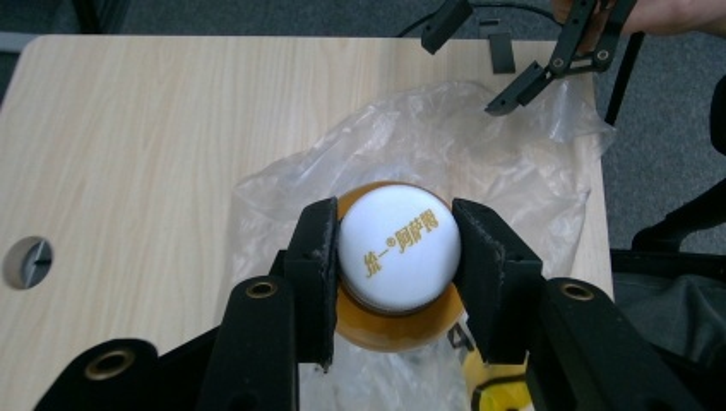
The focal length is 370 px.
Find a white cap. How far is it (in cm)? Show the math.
Pixel: (399, 244)
Edges: (398, 185), (398, 312)
Size in the image = 312 − 185 = 127 px
Real size ≈ 3.0 cm
Distance from the camera = focal length × real size / size in the image = 370 × 3.0 / 127 = 8.7 cm
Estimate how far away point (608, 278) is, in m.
0.302
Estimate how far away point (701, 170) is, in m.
0.962
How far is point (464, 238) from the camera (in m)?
0.092
